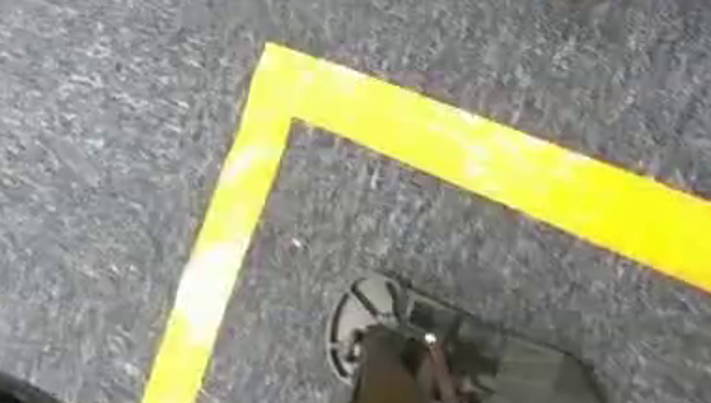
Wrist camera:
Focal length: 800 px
Looking at this photo, what's the depth of the surface at (418,291)?
1. 26.4 inches
2. 38.2 inches
Answer:
1. 26.4 inches
Report the depth value at the surface at (209,187).
1. 70.1 inches
2. 47.2 inches
3. 31.8 inches
Answer:
3. 31.8 inches
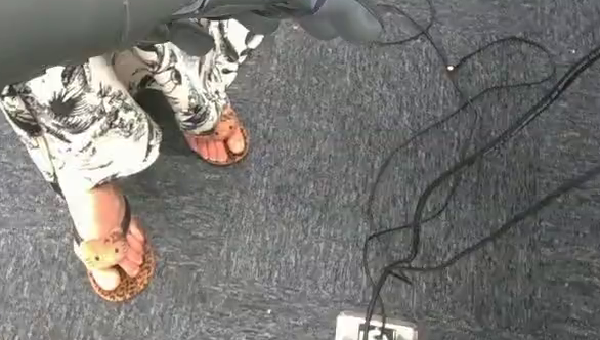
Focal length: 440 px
Looking at this photo, what's the depth of the surface at (422,54)?
1. 64.8 inches
2. 31.5 inches
Answer:
2. 31.5 inches
Report the depth value at the surface at (61,268).
1. 90.5 inches
2. 164.5 inches
3. 49.7 inches
4. 27.4 inches
Answer:
4. 27.4 inches
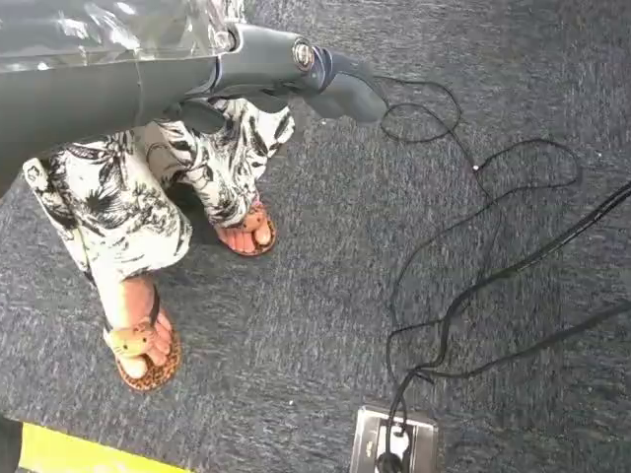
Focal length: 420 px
Looking at this photo, what's the depth of the surface at (524,399)?
1. 18.1 inches
2. 25.4 inches
Answer:
2. 25.4 inches
Report the depth value at the surface at (315,357).
1. 26.5 inches
2. 6.5 inches
3. 13.1 inches
Answer:
1. 26.5 inches
